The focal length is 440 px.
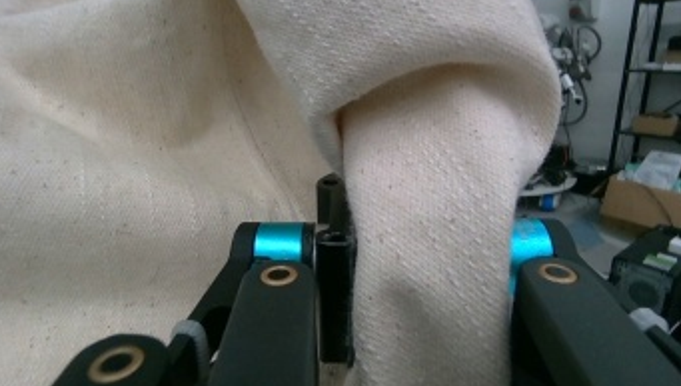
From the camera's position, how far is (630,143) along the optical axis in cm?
290.0

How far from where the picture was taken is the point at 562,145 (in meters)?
3.178

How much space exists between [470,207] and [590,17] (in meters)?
3.577

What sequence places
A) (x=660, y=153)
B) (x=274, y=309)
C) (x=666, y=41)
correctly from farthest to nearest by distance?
1. (x=666, y=41)
2. (x=660, y=153)
3. (x=274, y=309)

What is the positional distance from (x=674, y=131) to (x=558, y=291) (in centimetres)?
326.2

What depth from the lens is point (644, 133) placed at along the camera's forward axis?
2.740 metres

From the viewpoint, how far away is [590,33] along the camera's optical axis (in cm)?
297.8

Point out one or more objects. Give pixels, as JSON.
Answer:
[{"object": "bag", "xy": [422, 199]}]

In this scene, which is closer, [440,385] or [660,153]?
[440,385]

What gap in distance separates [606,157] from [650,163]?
2.377 ft

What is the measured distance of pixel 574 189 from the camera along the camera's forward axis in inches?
119.72

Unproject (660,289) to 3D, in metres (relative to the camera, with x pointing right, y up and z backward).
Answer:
(0.958, -0.288, -1.283)

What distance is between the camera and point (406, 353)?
0.235ft

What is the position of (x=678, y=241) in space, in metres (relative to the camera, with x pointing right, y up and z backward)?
(1.097, -0.156, -1.387)

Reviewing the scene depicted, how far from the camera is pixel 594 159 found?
10.118 ft

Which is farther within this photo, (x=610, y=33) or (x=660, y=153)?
(x=610, y=33)

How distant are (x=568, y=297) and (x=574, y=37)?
3.481m

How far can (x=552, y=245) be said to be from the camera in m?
0.082
